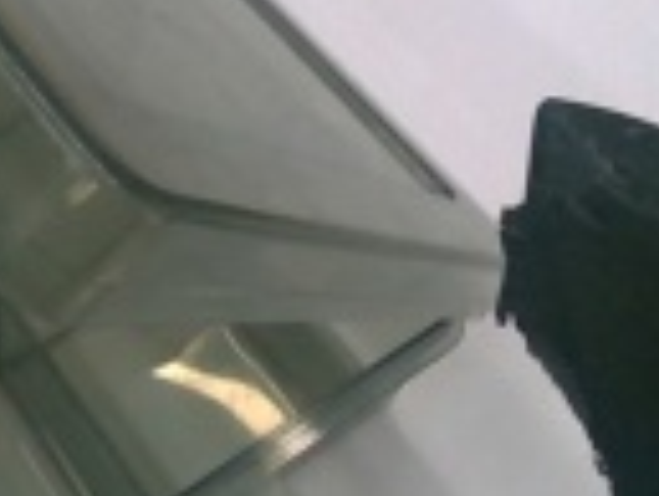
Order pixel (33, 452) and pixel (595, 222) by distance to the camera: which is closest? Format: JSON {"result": "pixel (595, 222)"}
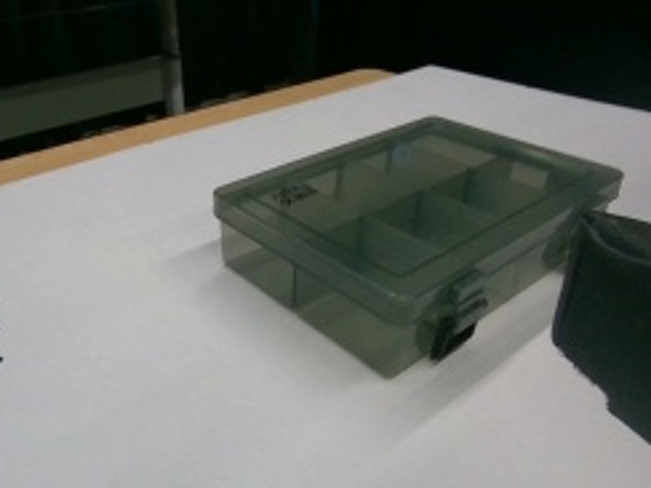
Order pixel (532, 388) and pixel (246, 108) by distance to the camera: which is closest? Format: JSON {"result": "pixel (532, 388)"}
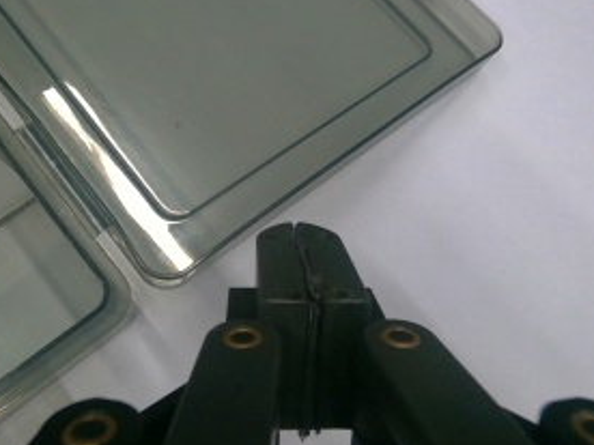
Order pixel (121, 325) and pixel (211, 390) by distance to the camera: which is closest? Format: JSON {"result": "pixel (211, 390)"}
